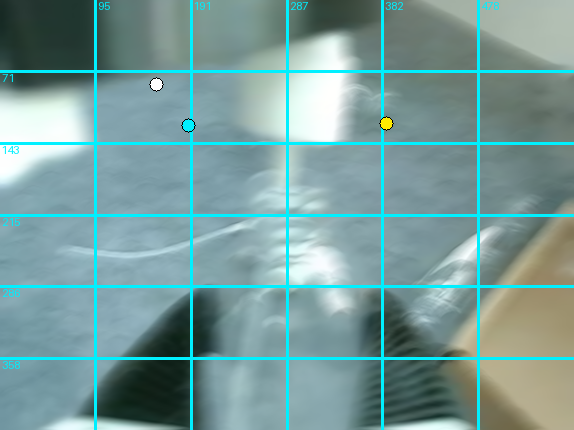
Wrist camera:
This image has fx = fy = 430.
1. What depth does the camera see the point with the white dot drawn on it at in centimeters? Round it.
38 cm
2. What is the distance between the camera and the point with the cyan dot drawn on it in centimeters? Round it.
34 cm
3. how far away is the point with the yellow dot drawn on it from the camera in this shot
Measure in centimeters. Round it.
34 cm
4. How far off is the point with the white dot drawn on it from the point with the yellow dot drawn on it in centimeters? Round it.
20 cm
